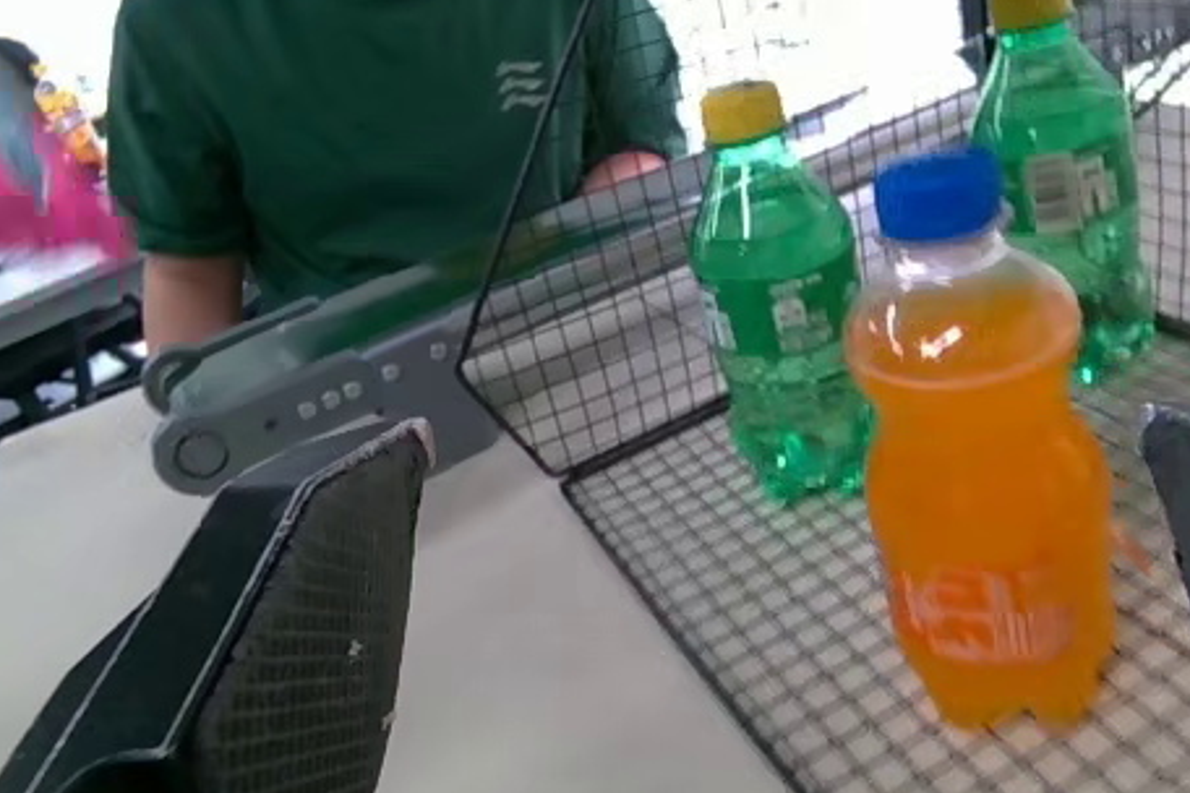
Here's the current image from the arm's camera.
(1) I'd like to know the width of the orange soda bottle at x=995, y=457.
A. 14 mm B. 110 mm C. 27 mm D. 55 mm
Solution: D
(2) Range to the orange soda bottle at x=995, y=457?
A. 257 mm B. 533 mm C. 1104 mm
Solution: A
